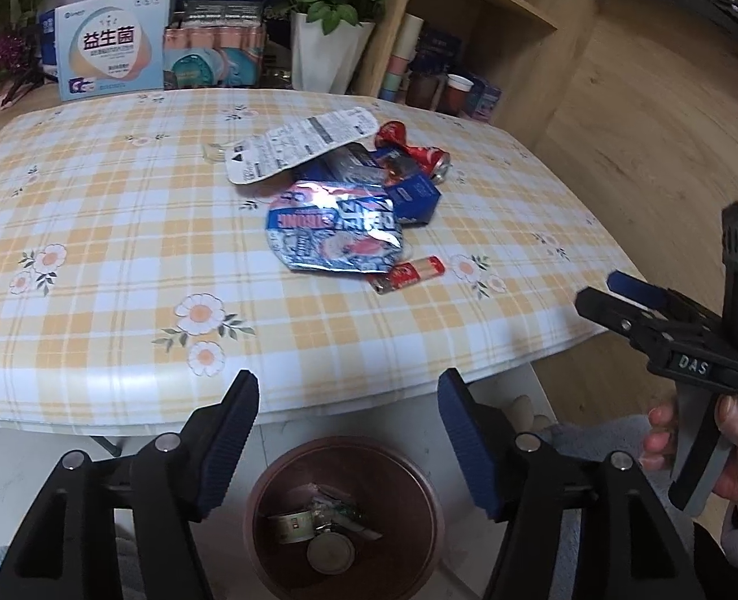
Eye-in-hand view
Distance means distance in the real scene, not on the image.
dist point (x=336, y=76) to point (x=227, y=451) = 29.1 inches
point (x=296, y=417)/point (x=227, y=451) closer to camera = point (x=227, y=451)
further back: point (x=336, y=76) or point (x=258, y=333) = point (x=336, y=76)
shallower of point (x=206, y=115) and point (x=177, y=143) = point (x=177, y=143)
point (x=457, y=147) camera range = 23.7 inches
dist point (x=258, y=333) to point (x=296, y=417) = 2.8 inches
